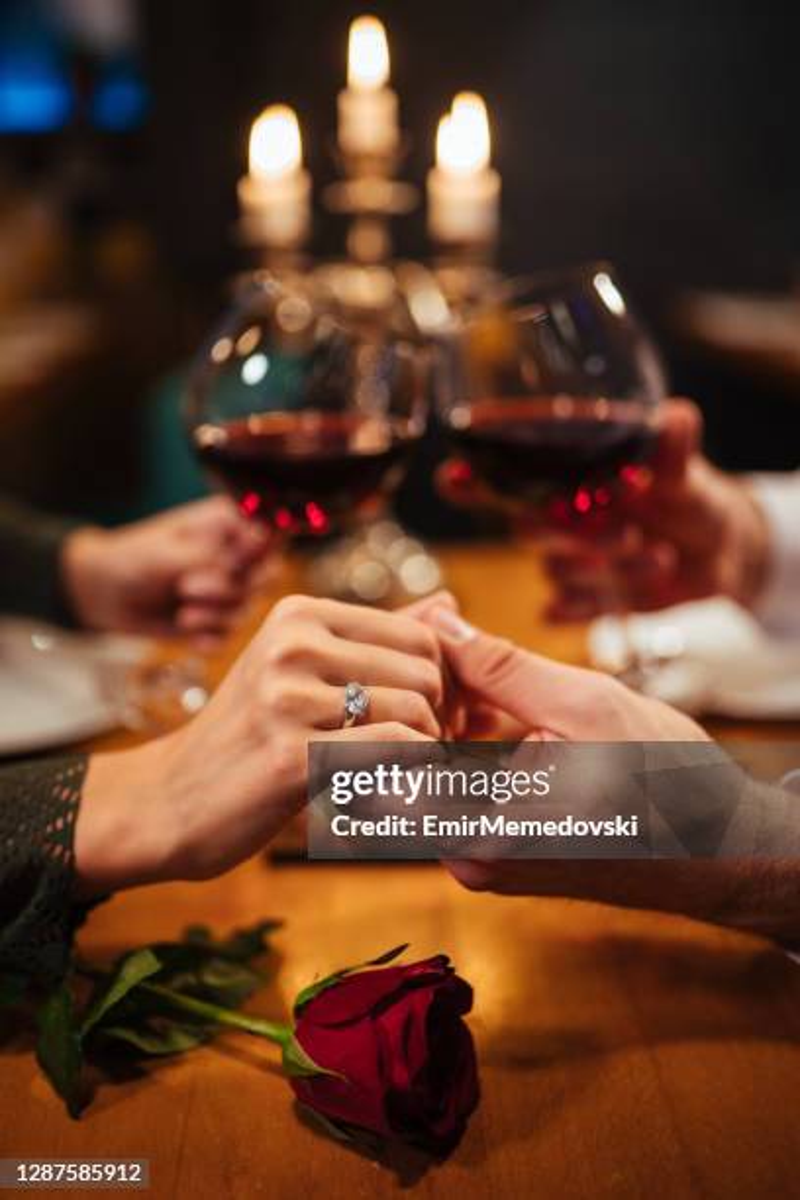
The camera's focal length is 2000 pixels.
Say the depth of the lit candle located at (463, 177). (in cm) 118.4 centimeters
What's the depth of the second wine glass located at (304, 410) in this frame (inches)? 33.5 inches
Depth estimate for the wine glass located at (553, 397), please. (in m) 0.855 meters
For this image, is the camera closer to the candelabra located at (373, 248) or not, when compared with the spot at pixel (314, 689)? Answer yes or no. no
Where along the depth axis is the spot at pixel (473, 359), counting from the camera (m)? 0.860 meters
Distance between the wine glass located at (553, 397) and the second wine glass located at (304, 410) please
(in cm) 10.7 centimeters
